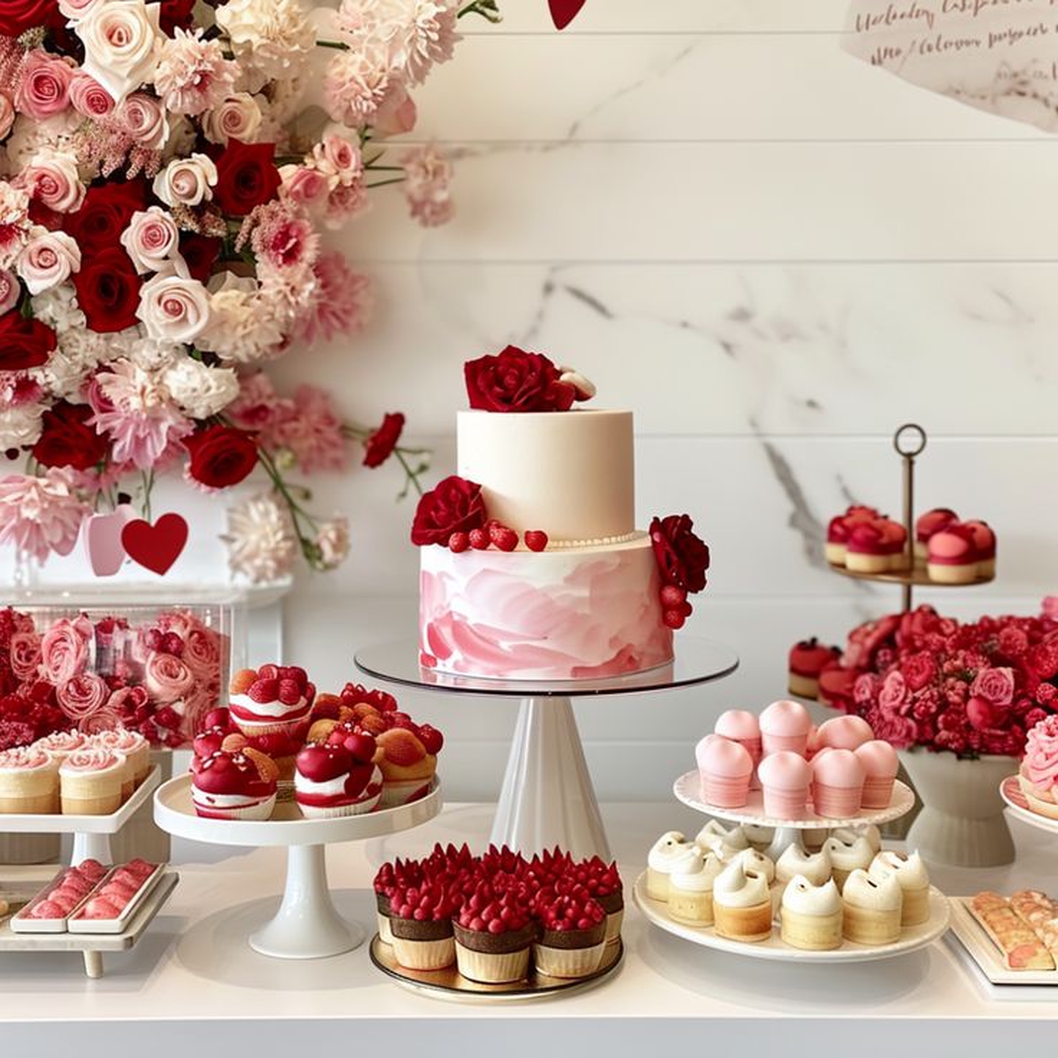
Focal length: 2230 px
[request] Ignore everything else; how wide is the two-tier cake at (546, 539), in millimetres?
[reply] 214
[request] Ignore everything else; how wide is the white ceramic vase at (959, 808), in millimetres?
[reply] 107
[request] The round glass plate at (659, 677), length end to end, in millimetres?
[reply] 308
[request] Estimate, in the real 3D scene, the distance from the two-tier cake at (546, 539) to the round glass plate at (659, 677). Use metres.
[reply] 0.142
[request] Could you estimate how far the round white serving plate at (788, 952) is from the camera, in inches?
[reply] 64.5
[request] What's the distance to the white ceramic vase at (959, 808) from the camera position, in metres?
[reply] 1.974
